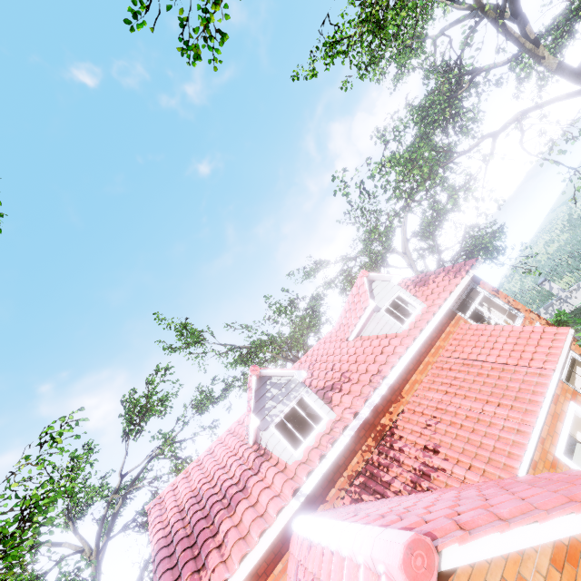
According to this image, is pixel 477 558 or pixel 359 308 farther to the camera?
pixel 359 308

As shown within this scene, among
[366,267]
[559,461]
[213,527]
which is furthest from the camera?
[366,267]

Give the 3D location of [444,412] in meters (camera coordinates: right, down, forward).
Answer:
(4.47, 3.54, 8.43)

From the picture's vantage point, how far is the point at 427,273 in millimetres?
14906

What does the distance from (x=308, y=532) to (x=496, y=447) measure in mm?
4889

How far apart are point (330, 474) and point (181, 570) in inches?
164

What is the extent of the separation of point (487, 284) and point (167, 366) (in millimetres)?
18222

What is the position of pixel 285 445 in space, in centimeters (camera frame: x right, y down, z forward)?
(-14, 434, 815)

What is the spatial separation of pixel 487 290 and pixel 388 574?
13.3 m

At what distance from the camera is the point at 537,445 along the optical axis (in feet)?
22.7

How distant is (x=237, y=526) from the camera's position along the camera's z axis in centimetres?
719

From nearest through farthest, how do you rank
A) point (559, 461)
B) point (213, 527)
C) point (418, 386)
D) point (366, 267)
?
point (559, 461) → point (213, 527) → point (418, 386) → point (366, 267)

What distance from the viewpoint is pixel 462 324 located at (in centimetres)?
1140

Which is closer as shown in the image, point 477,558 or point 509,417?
point 477,558

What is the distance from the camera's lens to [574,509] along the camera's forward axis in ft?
8.15

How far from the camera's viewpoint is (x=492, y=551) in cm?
225

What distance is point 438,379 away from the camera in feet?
31.2

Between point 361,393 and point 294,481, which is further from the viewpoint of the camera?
point 361,393

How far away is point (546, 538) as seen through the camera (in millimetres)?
2344

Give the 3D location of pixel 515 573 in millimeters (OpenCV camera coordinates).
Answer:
(1875, 2359, 2424)

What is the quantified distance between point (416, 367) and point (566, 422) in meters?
3.84

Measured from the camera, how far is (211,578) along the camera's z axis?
6.17m

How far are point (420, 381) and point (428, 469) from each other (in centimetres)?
313
